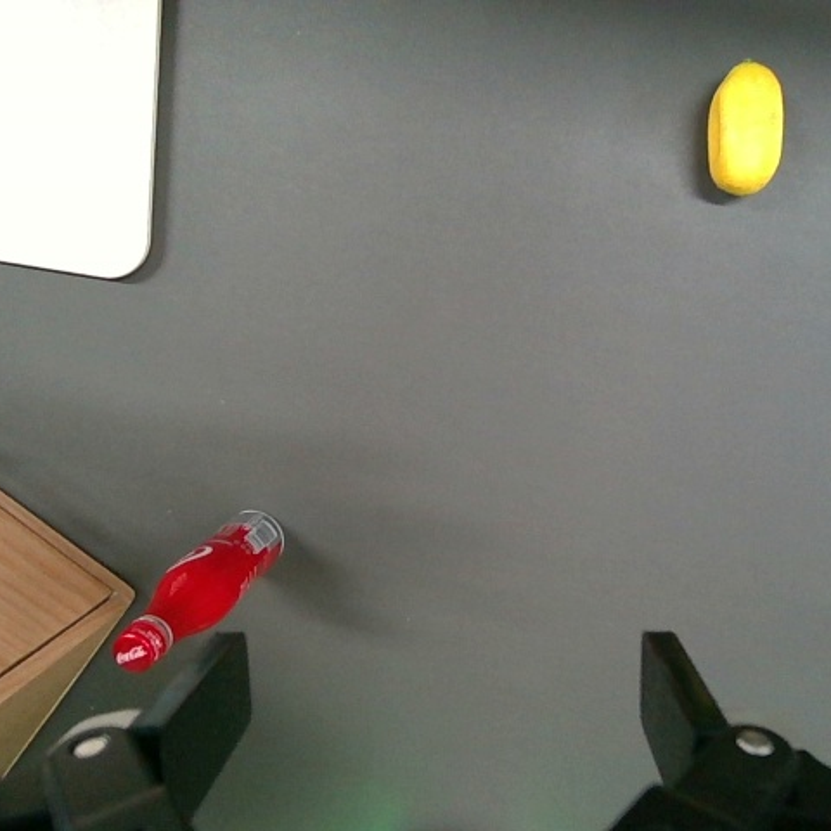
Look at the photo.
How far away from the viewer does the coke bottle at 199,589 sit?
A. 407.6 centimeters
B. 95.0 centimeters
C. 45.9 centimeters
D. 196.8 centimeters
C. 45.9 centimeters
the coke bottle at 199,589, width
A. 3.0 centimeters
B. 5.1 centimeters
B. 5.1 centimeters
